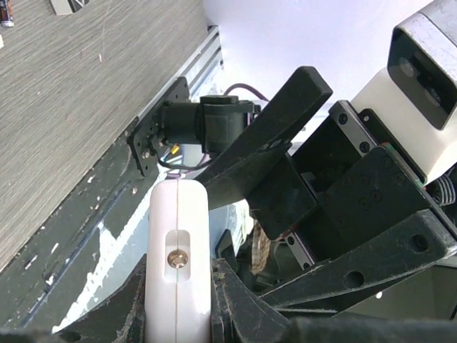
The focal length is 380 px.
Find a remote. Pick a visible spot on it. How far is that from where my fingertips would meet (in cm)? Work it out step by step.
Where the fingertips would meet: pixel (184, 257), depth ≈ 14.9 cm
Remote: pixel (176, 227), depth ≈ 9.9 cm
Ahead = object depth − fingertip depth = 9.9 − 14.9 = -5.0 cm
Right of the fingertips ≈ -0.1 cm
Down from the fingertips ≈ -1.4 cm
Straight-line distance = √(ahead² + right² + down²) = √((-5.0)² + (-0.1)² + (-1.4)²) = 5.2 cm
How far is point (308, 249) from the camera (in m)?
0.237
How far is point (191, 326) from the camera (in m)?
0.088
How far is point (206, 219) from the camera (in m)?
0.103
